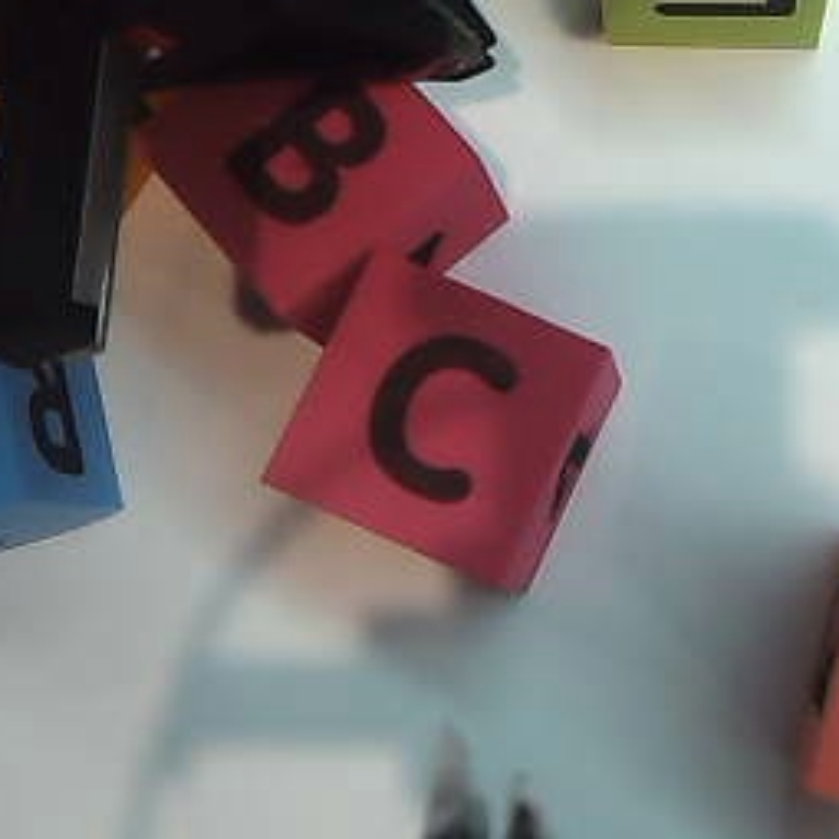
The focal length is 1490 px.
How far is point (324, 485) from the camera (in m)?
0.282
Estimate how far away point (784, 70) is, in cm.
35.0
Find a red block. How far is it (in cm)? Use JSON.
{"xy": [449, 419], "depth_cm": 28.4}
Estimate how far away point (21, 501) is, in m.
0.284
